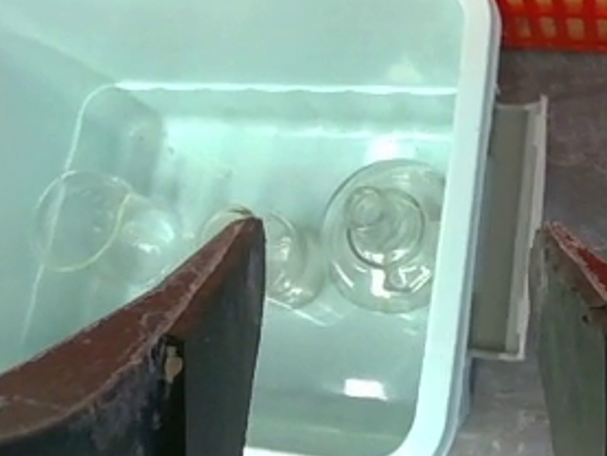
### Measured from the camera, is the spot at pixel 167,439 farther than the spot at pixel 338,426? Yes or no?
no

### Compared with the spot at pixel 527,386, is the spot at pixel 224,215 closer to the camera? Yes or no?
no

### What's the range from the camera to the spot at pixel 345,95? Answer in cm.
47.3 centimeters

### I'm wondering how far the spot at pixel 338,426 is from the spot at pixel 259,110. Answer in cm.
18.6 centimeters

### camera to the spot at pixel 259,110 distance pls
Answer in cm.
51.2 centimeters

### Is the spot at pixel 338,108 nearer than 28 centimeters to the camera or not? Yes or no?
no

